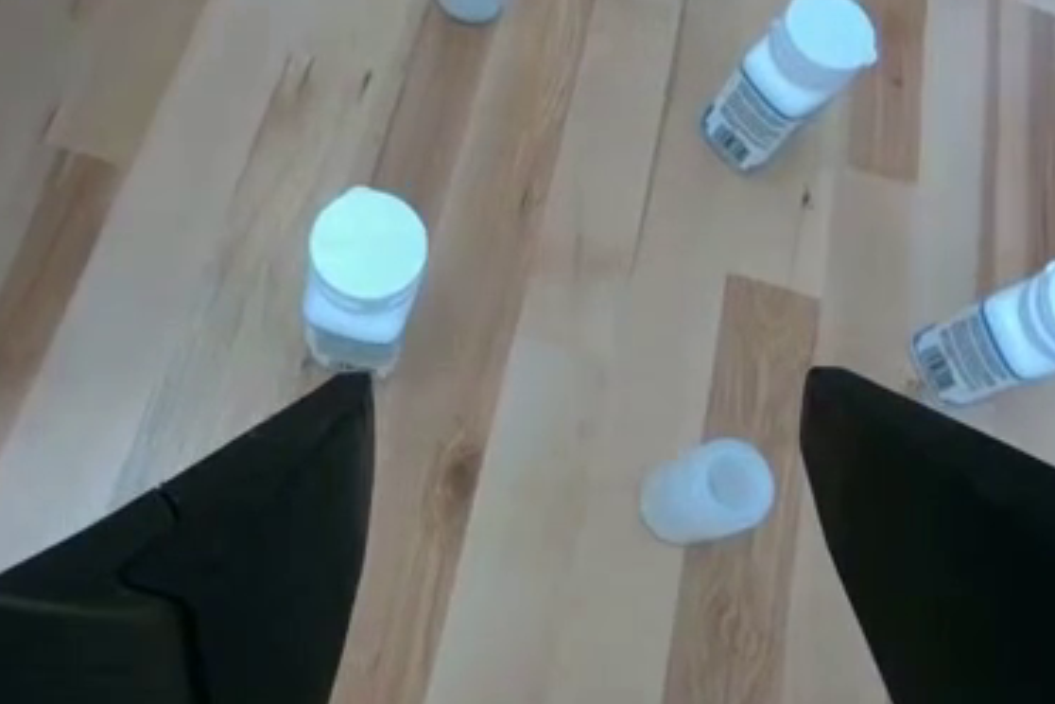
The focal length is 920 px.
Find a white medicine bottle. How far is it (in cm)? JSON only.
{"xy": [367, 242], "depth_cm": 30.2}
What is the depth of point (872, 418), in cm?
9.0
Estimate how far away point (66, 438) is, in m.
0.344
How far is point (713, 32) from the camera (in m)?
0.468
